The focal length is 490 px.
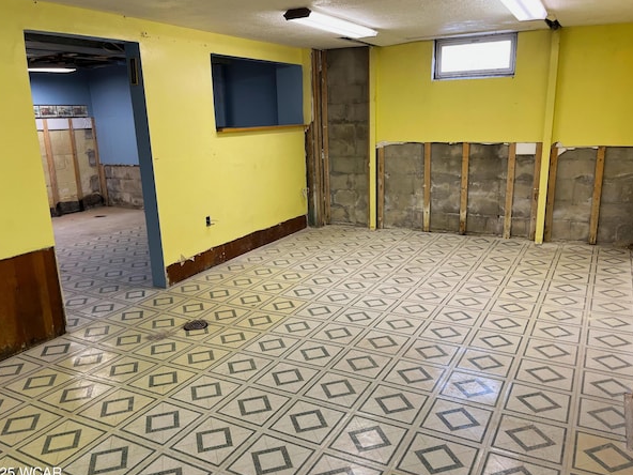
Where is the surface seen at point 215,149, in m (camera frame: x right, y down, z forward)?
(-1.13, -0.99, 5.50)

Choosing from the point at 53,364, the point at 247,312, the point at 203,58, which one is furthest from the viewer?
the point at 203,58

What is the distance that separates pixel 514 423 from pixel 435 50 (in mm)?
5033

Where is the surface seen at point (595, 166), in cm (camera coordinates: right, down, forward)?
(325, -83, 578)

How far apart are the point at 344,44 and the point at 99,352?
15.6 feet

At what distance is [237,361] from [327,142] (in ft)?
14.7

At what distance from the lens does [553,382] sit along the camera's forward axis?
10.1 ft

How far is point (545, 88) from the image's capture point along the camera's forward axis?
5.85 m

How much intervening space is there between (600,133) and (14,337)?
6166 millimetres

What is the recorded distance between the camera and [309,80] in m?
6.93

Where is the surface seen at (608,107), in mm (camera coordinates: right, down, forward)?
(3301, -1467, 5595)

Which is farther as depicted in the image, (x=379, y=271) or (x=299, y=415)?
(x=379, y=271)

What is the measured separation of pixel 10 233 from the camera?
11.6ft

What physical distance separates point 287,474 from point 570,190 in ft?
16.8

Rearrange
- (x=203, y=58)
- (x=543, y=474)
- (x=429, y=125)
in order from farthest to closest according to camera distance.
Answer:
(x=429, y=125)
(x=203, y=58)
(x=543, y=474)

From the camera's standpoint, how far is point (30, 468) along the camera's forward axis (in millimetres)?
2439

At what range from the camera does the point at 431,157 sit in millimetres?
6640

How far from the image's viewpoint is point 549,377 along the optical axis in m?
3.13

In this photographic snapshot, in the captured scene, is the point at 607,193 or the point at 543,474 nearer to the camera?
the point at 543,474

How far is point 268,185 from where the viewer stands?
255 inches

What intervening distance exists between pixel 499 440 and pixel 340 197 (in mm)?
5124

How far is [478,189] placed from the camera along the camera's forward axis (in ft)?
21.2

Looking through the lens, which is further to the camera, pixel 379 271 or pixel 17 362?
pixel 379 271
